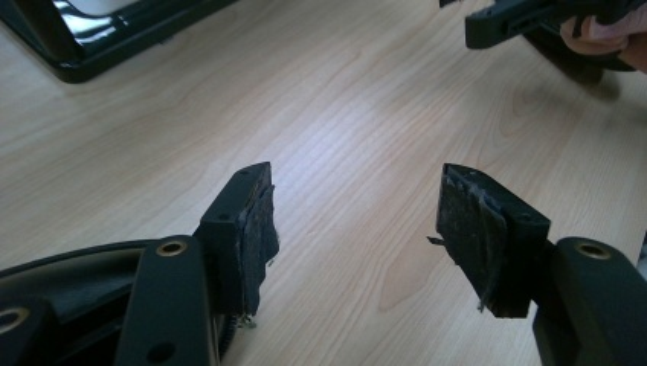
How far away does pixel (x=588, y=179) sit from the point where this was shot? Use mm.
Pixel (x=588, y=179) sits about 262 mm away.

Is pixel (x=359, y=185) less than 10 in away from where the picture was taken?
Yes.

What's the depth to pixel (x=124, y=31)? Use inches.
Around 8.4 in.

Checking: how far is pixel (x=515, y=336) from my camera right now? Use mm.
Roughly 194 mm.

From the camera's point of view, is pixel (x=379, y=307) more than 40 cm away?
No.

